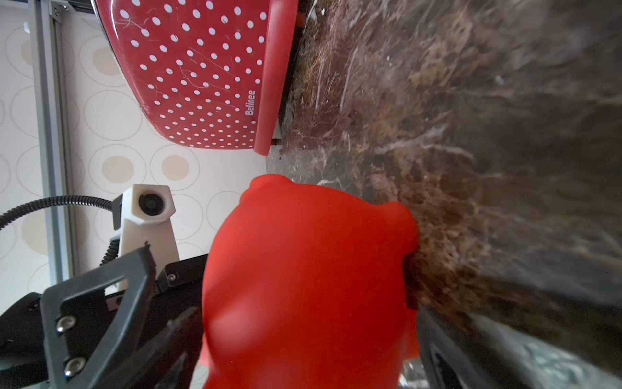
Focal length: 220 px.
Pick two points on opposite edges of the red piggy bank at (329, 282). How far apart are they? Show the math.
Actual size: about 8.7 cm
Opposite edges: (203, 282), (404, 282)
Apparent size = 404 - 203 = 201 px
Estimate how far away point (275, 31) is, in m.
0.222
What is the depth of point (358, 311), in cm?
8.4
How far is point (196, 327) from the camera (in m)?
0.089
